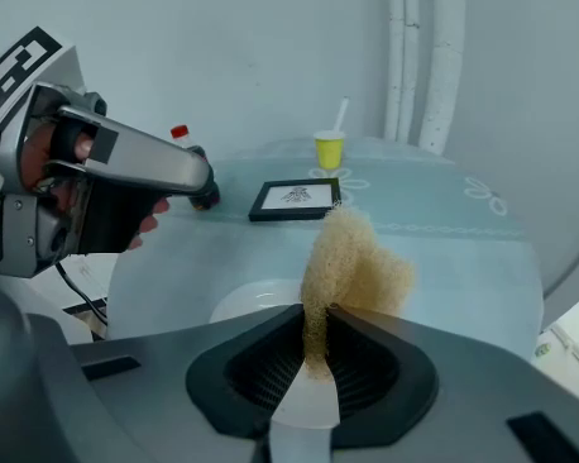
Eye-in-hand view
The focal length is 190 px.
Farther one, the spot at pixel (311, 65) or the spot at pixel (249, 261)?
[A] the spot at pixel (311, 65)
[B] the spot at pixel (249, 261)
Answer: A
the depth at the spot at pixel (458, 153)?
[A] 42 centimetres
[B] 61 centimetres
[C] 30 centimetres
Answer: A
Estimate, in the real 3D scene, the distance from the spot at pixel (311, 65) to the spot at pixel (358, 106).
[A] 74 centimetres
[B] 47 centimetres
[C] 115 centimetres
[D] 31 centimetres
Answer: D
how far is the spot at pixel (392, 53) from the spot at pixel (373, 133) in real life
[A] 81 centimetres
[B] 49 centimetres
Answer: B
